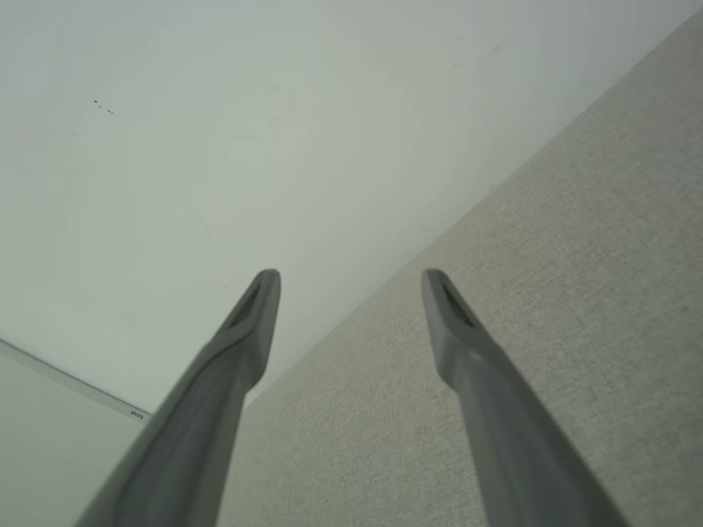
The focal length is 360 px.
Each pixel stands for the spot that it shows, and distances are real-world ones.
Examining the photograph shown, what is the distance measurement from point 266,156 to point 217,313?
40.6 centimetres

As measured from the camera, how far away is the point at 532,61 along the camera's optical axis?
0.50 m

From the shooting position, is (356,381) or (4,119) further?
(4,119)

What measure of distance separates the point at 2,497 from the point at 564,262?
47.75 inches

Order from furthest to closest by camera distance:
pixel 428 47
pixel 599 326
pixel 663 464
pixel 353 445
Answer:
pixel 428 47 → pixel 353 445 → pixel 599 326 → pixel 663 464

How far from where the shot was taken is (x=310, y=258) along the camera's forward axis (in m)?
0.72

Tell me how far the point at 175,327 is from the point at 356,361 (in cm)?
63.5

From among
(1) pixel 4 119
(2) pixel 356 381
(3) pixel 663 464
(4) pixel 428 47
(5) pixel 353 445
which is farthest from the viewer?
(1) pixel 4 119

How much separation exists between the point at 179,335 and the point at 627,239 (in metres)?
0.92

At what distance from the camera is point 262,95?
22.17 inches

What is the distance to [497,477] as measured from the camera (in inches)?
2.42

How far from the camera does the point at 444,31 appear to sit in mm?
494

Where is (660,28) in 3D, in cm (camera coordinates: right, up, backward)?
(42.1, 32.1, -46.2)

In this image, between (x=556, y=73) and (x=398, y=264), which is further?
(x=398, y=264)

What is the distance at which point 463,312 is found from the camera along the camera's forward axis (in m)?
0.09

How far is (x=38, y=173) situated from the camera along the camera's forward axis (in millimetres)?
678

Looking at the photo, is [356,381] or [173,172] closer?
[356,381]

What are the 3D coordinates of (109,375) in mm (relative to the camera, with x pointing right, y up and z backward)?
(-697, -324, -1008)

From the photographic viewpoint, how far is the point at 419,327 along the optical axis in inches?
13.86

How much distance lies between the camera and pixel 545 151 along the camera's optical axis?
1.229 feet

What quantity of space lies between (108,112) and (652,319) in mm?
776

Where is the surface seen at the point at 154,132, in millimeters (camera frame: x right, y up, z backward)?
(-345, 230, -614)

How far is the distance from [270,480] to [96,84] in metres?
0.67
